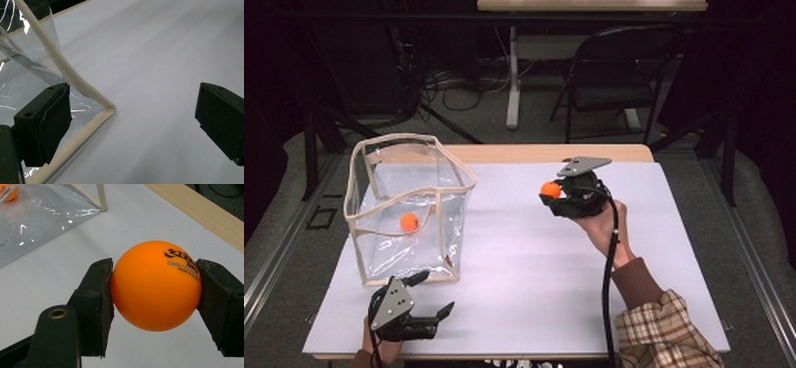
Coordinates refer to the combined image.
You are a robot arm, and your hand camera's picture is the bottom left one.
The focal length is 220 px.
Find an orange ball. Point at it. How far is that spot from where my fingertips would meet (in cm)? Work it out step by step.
Where the fingertips would meet: at (154, 276), depth ≈ 11.2 cm
Orange ball: at (155, 284), depth ≈ 7.9 cm
Ahead = object depth − fingertip depth = 7.9 − 11.2 = -3.3 cm
Right of the fingertips ≈ -0.2 cm
Down from the fingertips ≈ 0.1 cm
Straight-line distance = √(ahead² + right² + down²) = √((-3.3)² + (-0.2)² + 0.1²) = 3.3 cm
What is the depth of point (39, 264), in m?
0.292
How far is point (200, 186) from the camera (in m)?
1.557
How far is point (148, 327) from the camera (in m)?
0.086
